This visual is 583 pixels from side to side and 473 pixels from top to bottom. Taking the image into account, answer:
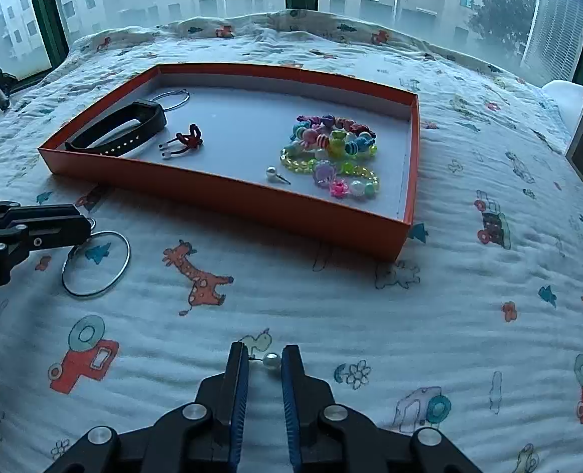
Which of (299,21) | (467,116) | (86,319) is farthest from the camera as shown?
(299,21)

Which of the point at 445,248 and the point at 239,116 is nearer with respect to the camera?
the point at 445,248

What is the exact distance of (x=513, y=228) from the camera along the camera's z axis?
0.187 metres

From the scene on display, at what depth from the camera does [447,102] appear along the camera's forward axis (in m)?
0.320

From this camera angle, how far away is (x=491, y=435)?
0.098 metres

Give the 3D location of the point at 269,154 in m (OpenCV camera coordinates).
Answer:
(-0.015, -0.061, 0.223)

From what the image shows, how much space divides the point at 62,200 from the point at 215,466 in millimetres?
233

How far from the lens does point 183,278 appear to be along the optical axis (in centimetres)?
15.2

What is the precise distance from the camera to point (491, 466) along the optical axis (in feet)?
0.288

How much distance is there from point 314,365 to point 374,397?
3.0 cm

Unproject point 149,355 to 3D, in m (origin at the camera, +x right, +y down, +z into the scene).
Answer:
(-0.065, 0.054, 0.123)

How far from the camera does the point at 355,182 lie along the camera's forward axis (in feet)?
0.631

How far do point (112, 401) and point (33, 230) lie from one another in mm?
105

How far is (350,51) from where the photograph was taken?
413 mm

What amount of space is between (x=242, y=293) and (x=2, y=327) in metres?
0.157

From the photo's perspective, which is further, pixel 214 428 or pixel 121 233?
pixel 121 233

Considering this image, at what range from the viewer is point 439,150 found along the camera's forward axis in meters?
0.246

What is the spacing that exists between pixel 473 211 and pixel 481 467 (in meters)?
0.166

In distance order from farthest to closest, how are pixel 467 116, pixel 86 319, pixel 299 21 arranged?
pixel 299 21 → pixel 467 116 → pixel 86 319

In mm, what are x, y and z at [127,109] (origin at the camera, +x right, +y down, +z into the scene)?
(-155, -129, 253)

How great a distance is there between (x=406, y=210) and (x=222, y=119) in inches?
7.27

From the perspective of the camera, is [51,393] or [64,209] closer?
[51,393]

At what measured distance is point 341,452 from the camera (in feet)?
0.198
